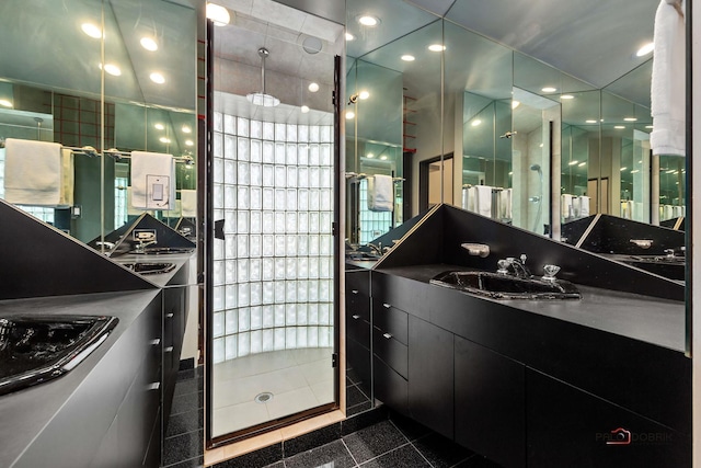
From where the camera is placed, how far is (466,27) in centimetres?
195

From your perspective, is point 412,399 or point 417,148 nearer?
point 412,399

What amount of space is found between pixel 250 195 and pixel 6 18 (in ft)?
4.37

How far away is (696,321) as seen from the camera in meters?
0.59

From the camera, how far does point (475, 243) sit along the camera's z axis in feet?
6.38

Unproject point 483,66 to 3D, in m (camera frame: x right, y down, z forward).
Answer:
(0.86, -1.08, 1.92)

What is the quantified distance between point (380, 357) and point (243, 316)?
1.13 meters

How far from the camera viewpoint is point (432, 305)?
4.79 ft

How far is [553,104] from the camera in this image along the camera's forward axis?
1.50 meters

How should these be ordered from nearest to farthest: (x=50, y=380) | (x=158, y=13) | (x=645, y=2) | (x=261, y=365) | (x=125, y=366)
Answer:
1. (x=50, y=380)
2. (x=125, y=366)
3. (x=645, y=2)
4. (x=158, y=13)
5. (x=261, y=365)

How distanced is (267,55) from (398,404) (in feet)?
7.77

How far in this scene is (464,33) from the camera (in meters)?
1.98

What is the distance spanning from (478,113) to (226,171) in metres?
1.77

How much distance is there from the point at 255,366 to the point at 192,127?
1.72 meters

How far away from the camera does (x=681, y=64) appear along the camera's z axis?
756mm

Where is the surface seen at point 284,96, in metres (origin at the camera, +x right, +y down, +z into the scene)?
(-0.49, -1.01, 2.20)

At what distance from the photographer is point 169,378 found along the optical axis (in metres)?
1.38

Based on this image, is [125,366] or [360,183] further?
[360,183]

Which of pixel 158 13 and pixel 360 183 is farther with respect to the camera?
pixel 360 183

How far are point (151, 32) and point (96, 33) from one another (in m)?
0.23

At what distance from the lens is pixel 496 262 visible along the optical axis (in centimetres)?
180

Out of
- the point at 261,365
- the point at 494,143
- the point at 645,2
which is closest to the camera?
the point at 645,2

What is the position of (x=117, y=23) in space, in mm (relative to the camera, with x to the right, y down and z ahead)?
(-1097, -992, 1401)
